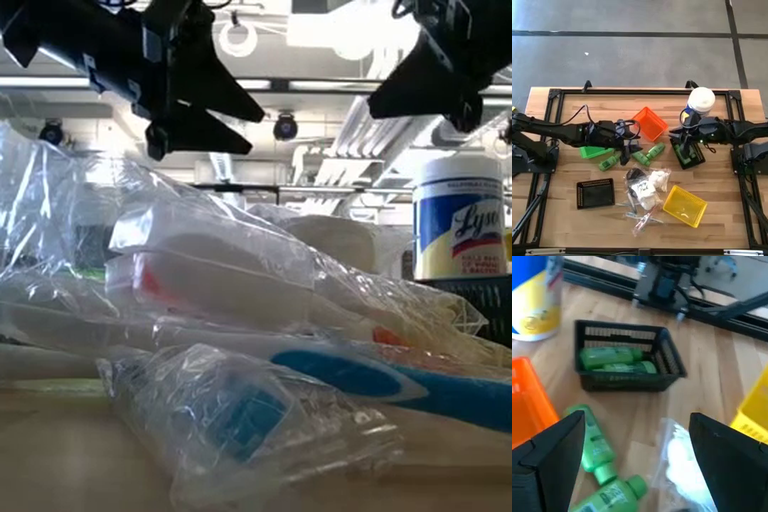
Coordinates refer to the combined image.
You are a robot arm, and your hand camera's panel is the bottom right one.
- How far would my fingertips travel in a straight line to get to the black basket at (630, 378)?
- Distance from the claw tips to the black basket at (630, 378) is estimated at 21.6 cm.
